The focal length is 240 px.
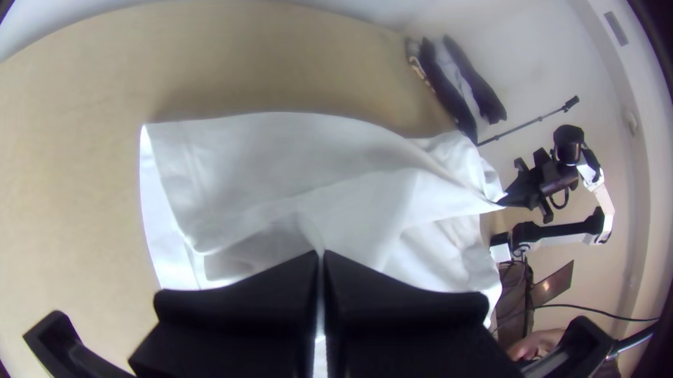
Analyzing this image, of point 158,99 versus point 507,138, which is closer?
point 158,99

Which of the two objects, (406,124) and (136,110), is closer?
(136,110)

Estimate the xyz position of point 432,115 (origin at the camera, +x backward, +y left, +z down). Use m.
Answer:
(-0.492, -0.259, -0.181)

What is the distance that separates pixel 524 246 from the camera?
451mm

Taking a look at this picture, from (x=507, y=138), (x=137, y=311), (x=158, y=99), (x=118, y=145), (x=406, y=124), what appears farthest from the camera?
(x=507, y=138)

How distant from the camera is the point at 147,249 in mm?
137

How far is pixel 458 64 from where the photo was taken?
47.3 cm

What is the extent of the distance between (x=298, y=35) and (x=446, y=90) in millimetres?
428

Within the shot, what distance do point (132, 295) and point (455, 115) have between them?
735 mm

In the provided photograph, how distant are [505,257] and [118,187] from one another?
29.98 inches

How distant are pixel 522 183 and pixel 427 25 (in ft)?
3.157

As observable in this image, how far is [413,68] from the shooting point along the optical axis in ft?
1.719

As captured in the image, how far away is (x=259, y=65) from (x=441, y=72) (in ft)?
1.587

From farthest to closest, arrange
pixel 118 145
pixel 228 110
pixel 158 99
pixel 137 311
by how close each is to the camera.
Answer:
pixel 228 110, pixel 158 99, pixel 118 145, pixel 137 311

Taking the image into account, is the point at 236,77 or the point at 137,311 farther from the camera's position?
the point at 236,77

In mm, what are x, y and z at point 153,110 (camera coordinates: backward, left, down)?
(-162, 141, -71)

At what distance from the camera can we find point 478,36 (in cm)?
121.7

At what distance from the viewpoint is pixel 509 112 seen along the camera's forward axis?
134.1cm

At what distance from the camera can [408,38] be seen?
1.919ft

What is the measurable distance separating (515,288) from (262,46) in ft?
3.638

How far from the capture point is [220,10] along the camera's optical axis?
23.0cm

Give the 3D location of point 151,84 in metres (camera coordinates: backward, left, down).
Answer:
(-0.163, 0.152, -0.099)

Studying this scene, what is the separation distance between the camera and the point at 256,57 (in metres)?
0.241
